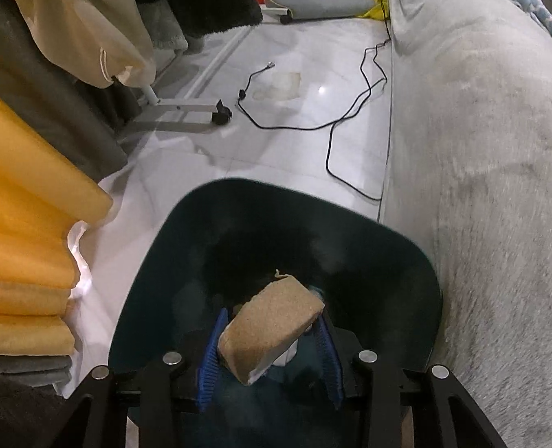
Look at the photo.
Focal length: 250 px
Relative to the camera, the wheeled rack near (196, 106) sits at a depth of 21.2 inches.
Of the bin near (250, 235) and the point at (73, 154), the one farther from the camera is the point at (73, 154).
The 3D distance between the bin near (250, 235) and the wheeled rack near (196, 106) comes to 17.0 inches.
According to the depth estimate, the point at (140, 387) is 2.3 inches from the camera.
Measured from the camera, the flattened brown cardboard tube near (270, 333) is 3.2 inches away.
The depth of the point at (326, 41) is 28.4 inches.
